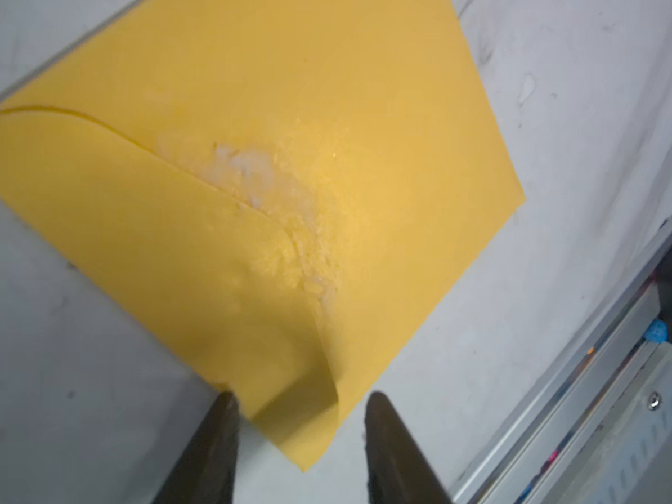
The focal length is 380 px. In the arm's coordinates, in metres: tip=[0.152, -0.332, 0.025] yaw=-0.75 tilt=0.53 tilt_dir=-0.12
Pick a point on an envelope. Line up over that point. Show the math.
Envelope: at (300, 70)
Going straight down, the gripper lands at: (291, 390)
Gap right in the image: about 0.003 m
Gap up in the image: about 0.078 m
Image right, in the arm's axes = (cos(yaw), sin(yaw)) = (cos(-0.75), sin(-0.75)) = (0.732, -0.682)
Image up, in the arm's axes = (-sin(yaw), cos(yaw)) = (0.682, 0.732)
Move = gap right * image right + gap up * image up = 0.003 * (0.732, -0.682) + 0.078 * (0.682, 0.732) = (0.055, 0.055) m
Target = tip + move = (0.152, -0.332) + (0.055, 0.055) = (0.207, -0.277) m
Length of the move = sqrt(0.055^2 + 0.055^2) = 0.078 m
Lined up already (within 0.02 m)? 0.078 >= 0.02, so no
